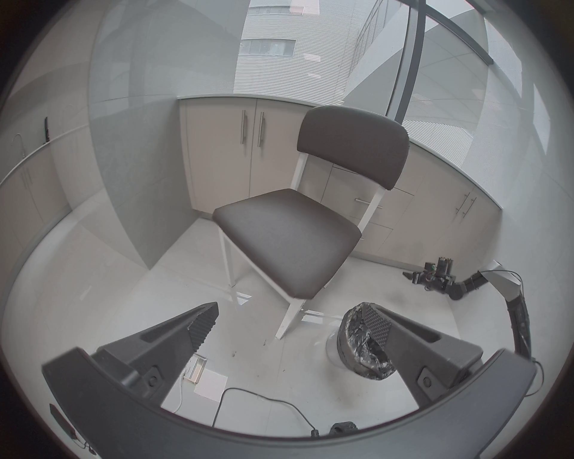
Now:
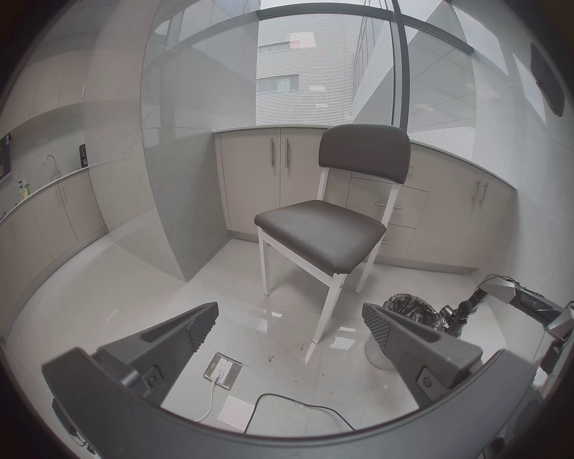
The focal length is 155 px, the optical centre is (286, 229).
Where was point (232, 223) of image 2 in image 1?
[198, 202]
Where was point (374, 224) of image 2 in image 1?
[349, 230]
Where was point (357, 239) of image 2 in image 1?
[326, 253]
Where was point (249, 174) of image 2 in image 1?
[216, 151]
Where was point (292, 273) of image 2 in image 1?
hidden
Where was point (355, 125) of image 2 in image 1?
[346, 109]
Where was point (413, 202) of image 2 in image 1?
[395, 203]
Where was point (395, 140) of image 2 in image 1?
[391, 139]
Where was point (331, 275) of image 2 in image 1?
[292, 297]
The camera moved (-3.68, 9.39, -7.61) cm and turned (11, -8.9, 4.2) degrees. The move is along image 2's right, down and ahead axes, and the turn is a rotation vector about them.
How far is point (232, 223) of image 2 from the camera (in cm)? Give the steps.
Same point in image 1: (198, 202)
Lens distortion: too large to triangulate
Depth by eye ≈ 107.1 cm
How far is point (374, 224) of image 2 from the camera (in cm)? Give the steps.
Same point in image 1: (349, 230)
Lens distortion: too large to triangulate
Depth by eye ≈ 52.0 cm
